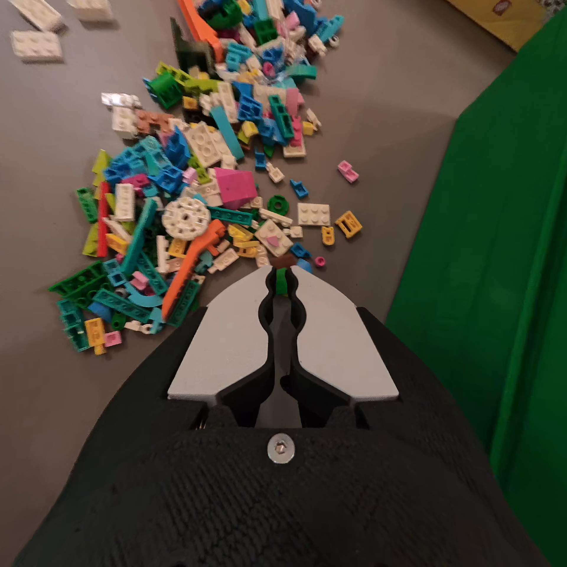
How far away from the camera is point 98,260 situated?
0.500 ft

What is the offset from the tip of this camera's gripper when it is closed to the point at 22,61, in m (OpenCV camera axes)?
(-0.169, -0.136, 0.010)

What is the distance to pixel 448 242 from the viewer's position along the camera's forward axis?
0.489 ft

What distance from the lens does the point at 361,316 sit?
91mm

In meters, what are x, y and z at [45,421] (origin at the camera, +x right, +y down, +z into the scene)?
(-0.139, 0.081, 0.140)

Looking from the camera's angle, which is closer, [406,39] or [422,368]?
[422,368]

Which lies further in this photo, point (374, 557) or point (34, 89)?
point (34, 89)

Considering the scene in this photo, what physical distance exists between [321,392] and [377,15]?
0.31 m

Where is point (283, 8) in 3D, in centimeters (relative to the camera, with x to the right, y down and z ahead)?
(0.0, -21.7, 18.8)

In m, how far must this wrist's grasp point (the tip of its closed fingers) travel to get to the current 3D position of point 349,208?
0.09

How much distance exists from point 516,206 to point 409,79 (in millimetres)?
174

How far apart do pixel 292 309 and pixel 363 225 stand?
11.8 cm

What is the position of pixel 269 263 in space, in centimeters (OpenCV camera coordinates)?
(-1.0, -1.4, 17.0)

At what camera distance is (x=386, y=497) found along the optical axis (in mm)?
43

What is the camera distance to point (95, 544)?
0.126 feet

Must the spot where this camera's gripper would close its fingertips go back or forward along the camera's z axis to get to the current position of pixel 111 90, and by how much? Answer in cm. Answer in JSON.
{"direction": "forward", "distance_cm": 1.9}

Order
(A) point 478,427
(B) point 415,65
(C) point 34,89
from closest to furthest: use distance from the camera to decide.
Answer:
1. (A) point 478,427
2. (C) point 34,89
3. (B) point 415,65

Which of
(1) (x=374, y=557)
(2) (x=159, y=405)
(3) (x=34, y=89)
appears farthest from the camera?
(3) (x=34, y=89)

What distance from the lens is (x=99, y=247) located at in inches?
5.67

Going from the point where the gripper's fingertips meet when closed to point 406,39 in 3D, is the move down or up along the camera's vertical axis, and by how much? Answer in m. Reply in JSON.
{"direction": "up", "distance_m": 0.211}

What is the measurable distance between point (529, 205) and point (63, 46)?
29.0 cm

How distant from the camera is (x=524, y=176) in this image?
0.369 feet

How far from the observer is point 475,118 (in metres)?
0.18

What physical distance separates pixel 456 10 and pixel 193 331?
369 mm

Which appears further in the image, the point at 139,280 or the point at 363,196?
the point at 363,196

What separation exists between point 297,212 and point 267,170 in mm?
37

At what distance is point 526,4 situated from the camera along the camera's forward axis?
0.676 feet
